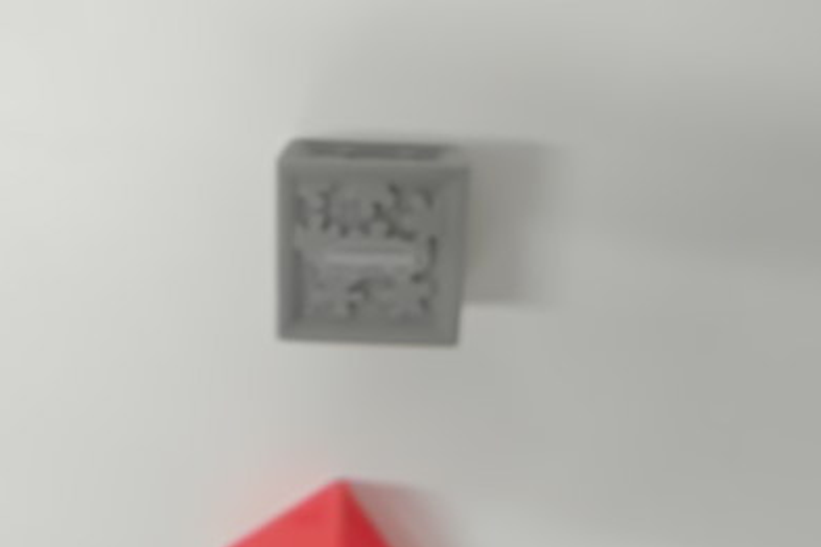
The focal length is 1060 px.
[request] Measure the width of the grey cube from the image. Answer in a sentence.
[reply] The width across the grey cube works out to 53 millimeters.
